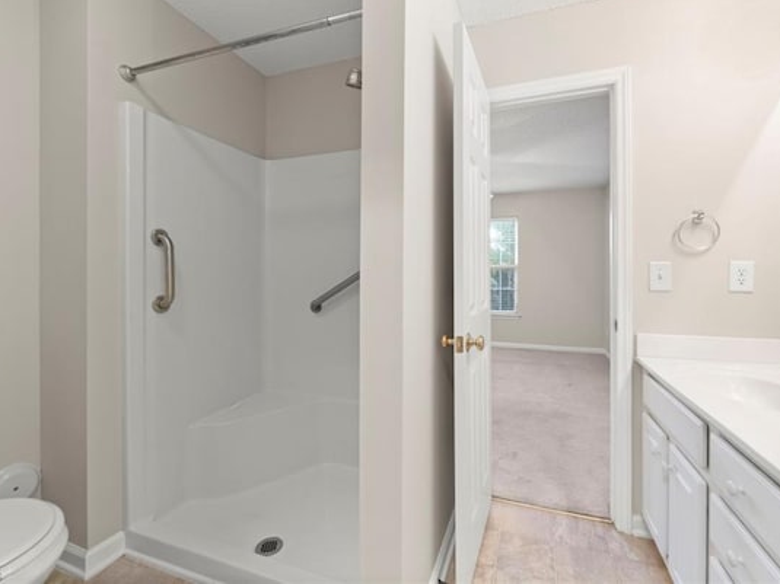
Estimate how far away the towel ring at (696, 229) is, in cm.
152.9
